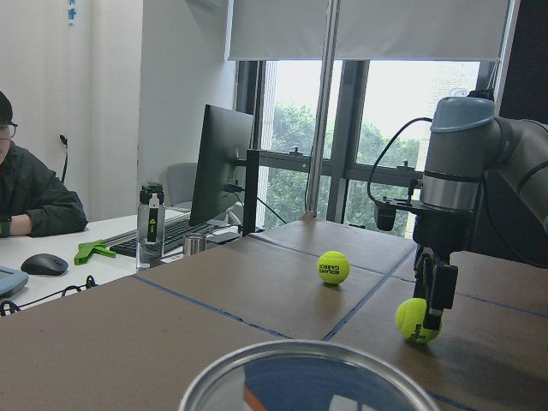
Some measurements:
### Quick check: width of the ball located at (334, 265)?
Approximately 0.065 m

